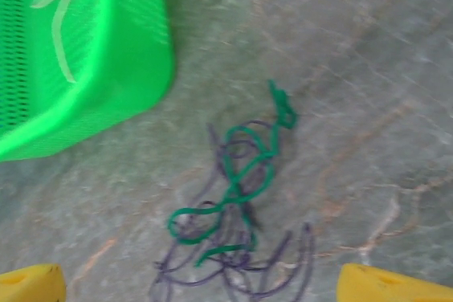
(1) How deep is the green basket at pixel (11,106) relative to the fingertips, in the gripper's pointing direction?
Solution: Estimated 10.5 inches.
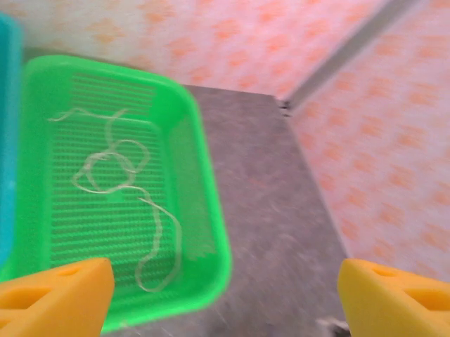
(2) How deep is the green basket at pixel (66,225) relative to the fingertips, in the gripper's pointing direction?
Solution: Estimated 9.5 inches.
